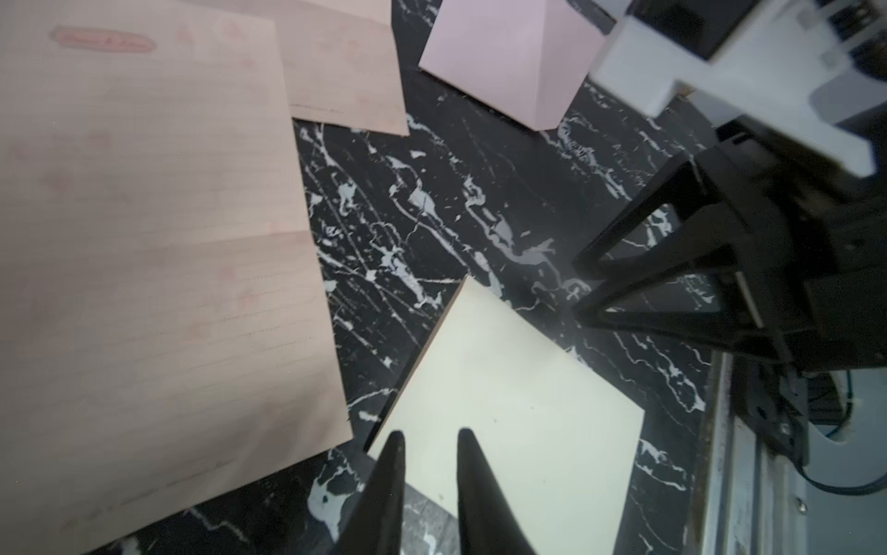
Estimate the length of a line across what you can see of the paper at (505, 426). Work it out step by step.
Real size ≈ 14.7 cm
Edges: (416, 365), (622, 507)
Apparent size = √((622 - 416)² + (507 - 365)²) = 250 px
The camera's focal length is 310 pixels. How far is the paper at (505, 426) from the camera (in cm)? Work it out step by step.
Distance = focal length · real size / apparent size = 310 · 14.7 / 250 = 18.2 cm
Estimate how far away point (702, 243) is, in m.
0.12
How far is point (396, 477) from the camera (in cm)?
7.5
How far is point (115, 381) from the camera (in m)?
0.12
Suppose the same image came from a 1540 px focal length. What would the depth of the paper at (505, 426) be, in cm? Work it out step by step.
Distance = focal length · real size / apparent size = 1540 · 14.7 / 250 = 90.6 cm
